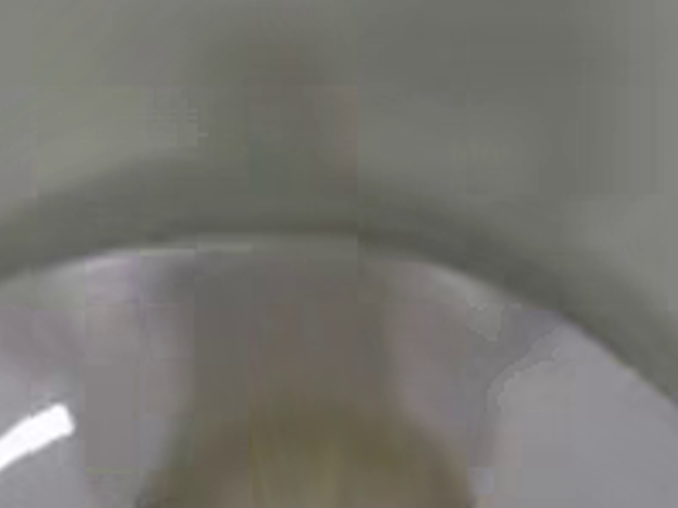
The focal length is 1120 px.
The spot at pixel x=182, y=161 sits 28.3 centimetres from the camera.
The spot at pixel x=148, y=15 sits 28.4 centimetres from the camera.
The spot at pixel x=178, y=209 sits 28.1 centimetres from the camera.
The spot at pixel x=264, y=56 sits 28.9 centimetres from the camera.
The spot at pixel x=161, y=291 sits 26.0 centimetres from the camera.
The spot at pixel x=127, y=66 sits 28.2 centimetres from the camera.
